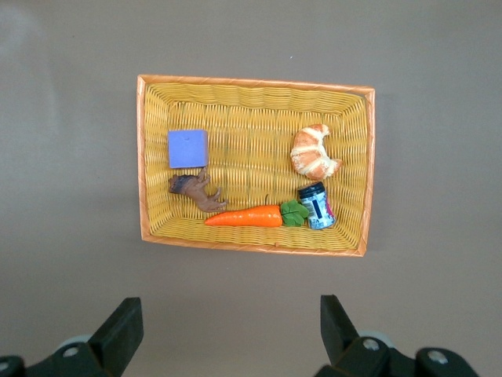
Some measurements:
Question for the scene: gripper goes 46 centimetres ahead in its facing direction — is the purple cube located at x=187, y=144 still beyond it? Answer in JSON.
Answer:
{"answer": false}
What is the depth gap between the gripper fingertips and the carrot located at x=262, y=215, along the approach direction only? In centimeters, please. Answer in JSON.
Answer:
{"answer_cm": 38.2}
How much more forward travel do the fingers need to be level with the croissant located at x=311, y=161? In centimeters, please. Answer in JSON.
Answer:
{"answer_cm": 36.3}
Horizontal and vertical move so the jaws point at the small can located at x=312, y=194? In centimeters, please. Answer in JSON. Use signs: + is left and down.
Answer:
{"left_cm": -11.8, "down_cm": -0.9}
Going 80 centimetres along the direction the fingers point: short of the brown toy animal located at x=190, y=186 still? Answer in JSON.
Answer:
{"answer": false}
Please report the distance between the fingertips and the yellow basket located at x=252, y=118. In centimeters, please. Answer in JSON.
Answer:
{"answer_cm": 43.6}
